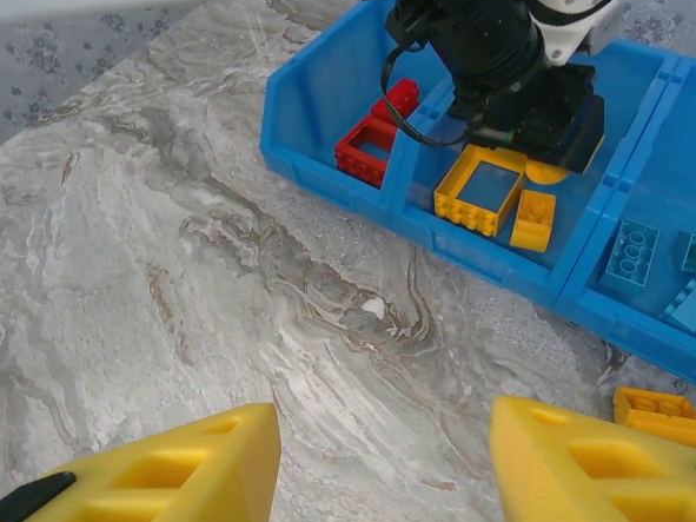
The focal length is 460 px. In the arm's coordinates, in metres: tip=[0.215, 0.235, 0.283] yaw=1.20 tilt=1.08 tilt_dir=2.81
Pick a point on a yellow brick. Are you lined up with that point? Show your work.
Yellow brick: at (534, 219)
Where the gripper would land, going straight down: below the image
Offset right in the image ≈ 0.121 m
Offset up in the image ≈ 0.235 m
Image right, in the arm's axes = (cos(yaw), sin(yaw)) = (cos(1.20), sin(1.20)) = (0.362, 0.932)
Image up, in the arm's axes = (-sin(yaw), cos(yaw)) = (-0.932, 0.362)
Move = offset right * image right + offset up * image up = 0.121 * (0.362, 0.932) + 0.235 * (-0.932, 0.362) = (-0.175, 0.198) m
Goal = tip + move = (0.215, 0.235) + (-0.175, 0.198) = (0.040, 0.433) m
Length of the move = sqrt((-0.175)^2 + 0.198^2) = 0.264 m
Lined up (within 0.02 m)? 0.264 >= 0.02, so no
